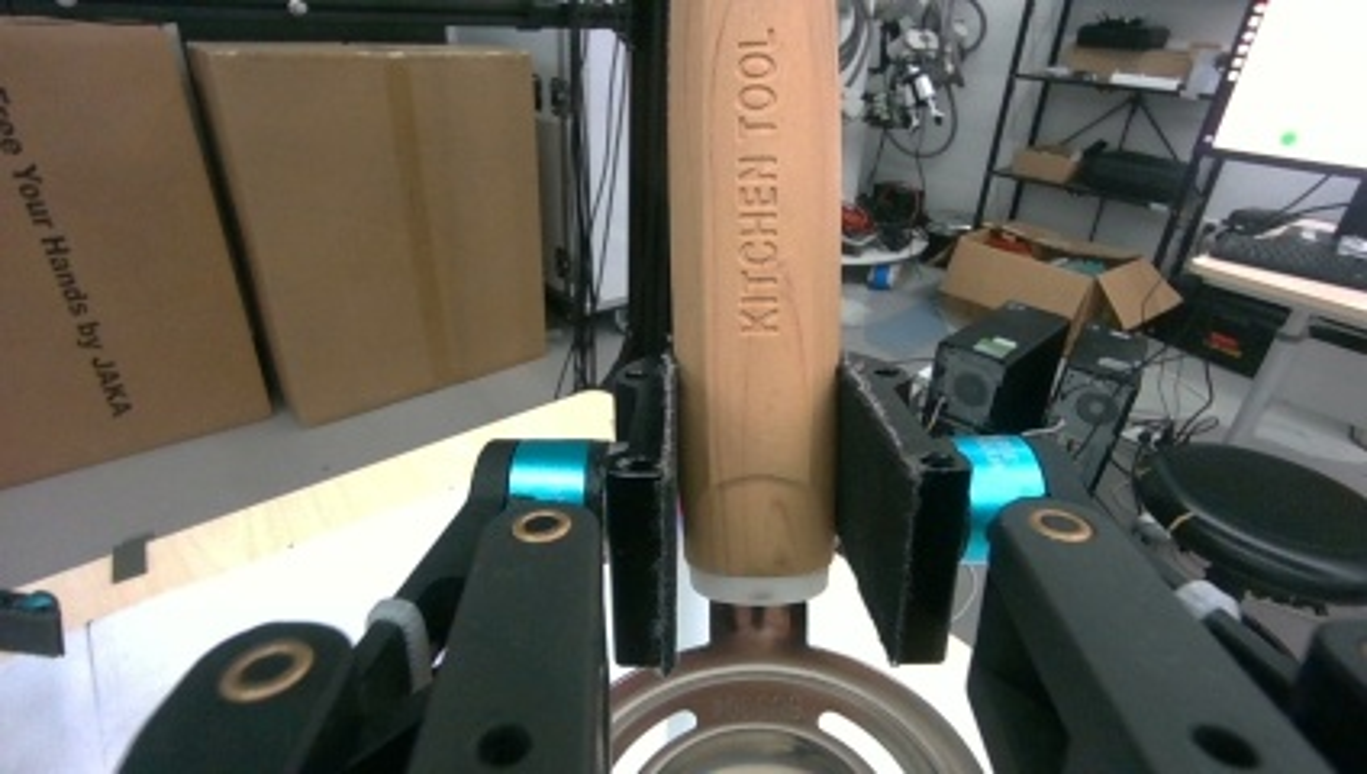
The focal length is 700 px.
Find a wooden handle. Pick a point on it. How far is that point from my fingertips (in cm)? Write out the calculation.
Where the fingertips would meet: at (738, 427), depth ≈ 11.2 cm
Wooden handle: at (752, 46), depth ≈ 9.1 cm
Forward = object depth − fingertip depth = 9.1 − 11.2 = -2.1 cm
Right of the fingertips ≈ 0.0 cm
Down from the fingertips ≈ -5.1 cm
Straight-line distance = √(forward² + right² + down²) = √((-2.1)² + 0.0² + (-5.1)²) = 5.5 cm
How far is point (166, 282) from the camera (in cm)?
156.5
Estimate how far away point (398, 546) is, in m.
0.540
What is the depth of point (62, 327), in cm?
147.6
